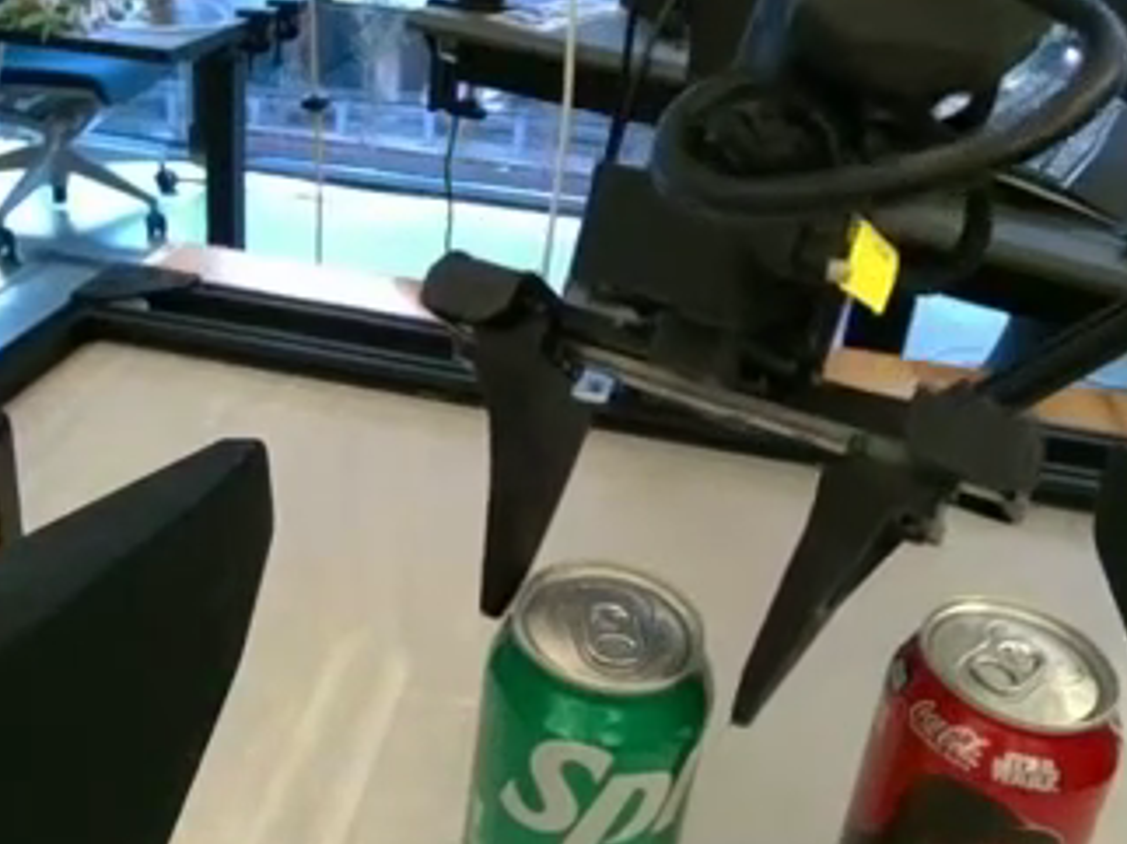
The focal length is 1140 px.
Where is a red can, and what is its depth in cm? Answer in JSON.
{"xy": [992, 758], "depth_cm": 29.9}
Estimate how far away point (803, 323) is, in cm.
30.8
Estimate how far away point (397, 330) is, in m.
0.729
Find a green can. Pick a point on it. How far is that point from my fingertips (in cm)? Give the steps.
Where the fingertips would meet: at (651, 501), depth ≈ 11.0 cm
Green can: at (600, 688), depth ≈ 29.3 cm
Ahead = object depth − fingertip depth = 29.3 − 11.0 = 18.3 cm
Right of the fingertips ≈ 0.4 cm
Down from the fingertips ≈ 8.1 cm
Straight-line distance = √(ahead² + right² + down²) = √(18.3² + 0.4² + 8.1²) = 20.0 cm
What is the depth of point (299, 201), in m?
3.070
